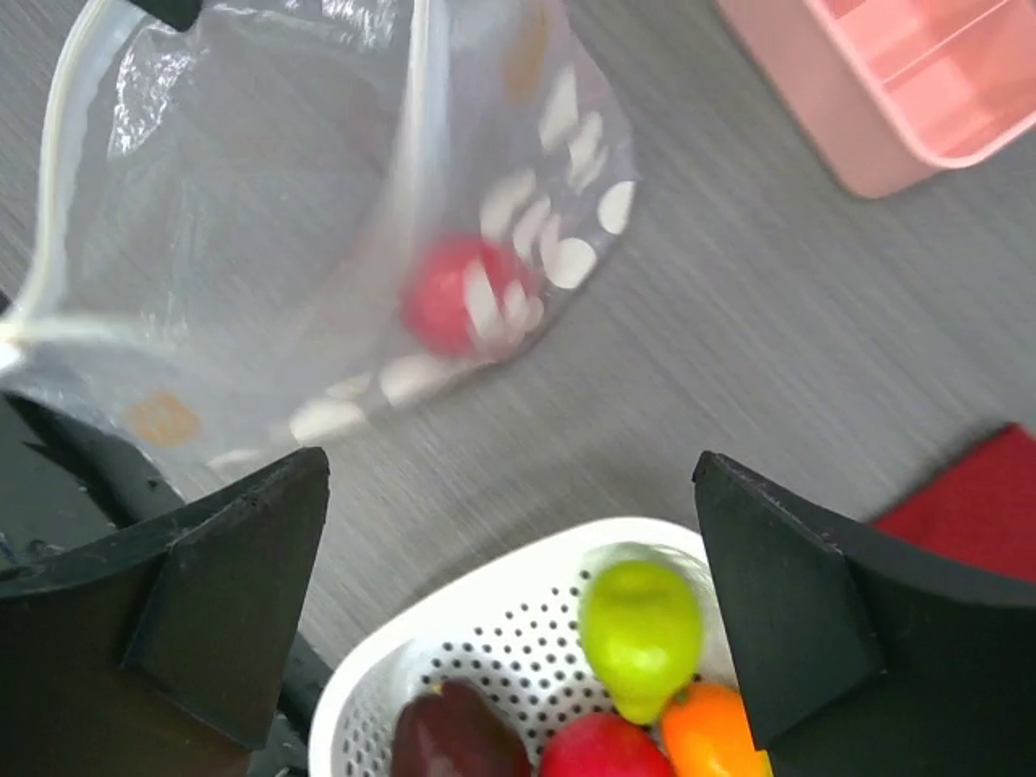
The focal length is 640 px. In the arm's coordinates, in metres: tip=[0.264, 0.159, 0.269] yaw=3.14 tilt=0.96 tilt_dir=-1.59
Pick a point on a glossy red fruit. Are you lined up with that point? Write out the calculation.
Glossy red fruit: at (599, 745)
Spot straight below the gripper: (502, 451)
Offset right in the picture ~ 0.053 m
Offset up in the picture ~ -0.156 m
Picture right, in the arm's axes = (cos(yaw), sin(yaw)) = (cos(3.14), sin(3.14)) = (-1.000, 0.002)
Picture up, in the arm's axes = (-sin(yaw), cos(yaw)) = (-0.002, -1.000)
Move = offset right * picture right + offset up * picture up = 0.053 * (-1.000, 0.002) + (-0.156) * (-0.002, -1.000) = (-0.053, 0.156) m
Target = tip + move = (0.264, 0.159) + (-0.053, 0.156) = (0.211, 0.315) m
Length of the move = sqrt((-0.053)**2 + 0.156**2) = 0.165 m
Lined up (within 0.02 m)? 0.165 >= 0.02, so no
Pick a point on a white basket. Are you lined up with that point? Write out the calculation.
White basket: at (497, 630)
Spot straight below the gripper: (502, 451)
Offset right in the picture ~ -0.002 m
Offset up in the picture ~ -0.111 m
Picture right, in the arm's axes = (cos(yaw), sin(yaw)) = (cos(3.14), sin(3.14)) = (-1.000, 0.002)
Picture up, in the arm's axes = (-sin(yaw), cos(yaw)) = (-0.002, -1.000)
Move = offset right * picture right + offset up * picture up = -0.002 * (-1.000, 0.002) + (-0.111) * (-0.002, -1.000) = (0.002, 0.111) m
Target = tip + move = (0.264, 0.159) + (0.002, 0.111) = (0.266, 0.270) m
Length of the move = sqrt(0.002**2 + 0.111**2) = 0.111 m
Lined up (within 0.02 m)? 0.111 >= 0.02, so no
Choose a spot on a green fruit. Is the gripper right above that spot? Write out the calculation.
Green fruit: at (641, 632)
Spot straight below the gripper: (502, 451)
Offset right in the picture ~ 0.073 m
Offset up in the picture ~ -0.092 m
Picture right, in the arm's axes = (cos(yaw), sin(yaw)) = (cos(3.14), sin(3.14)) = (-1.000, 0.002)
Picture up, in the arm's axes = (-sin(yaw), cos(yaw)) = (-0.002, -1.000)
Move = offset right * picture right + offset up * picture up = 0.073 * (-1.000, 0.002) + (-0.092) * (-0.002, -1.000) = (-0.073, 0.092) m
Target = tip + move = (0.264, 0.159) + (-0.073, 0.092) = (0.191, 0.251) m
Length of the move = sqrt((-0.073)**2 + 0.092**2) = 0.117 m
Lined up (within 0.02 m)? 0.117 >= 0.02, so no
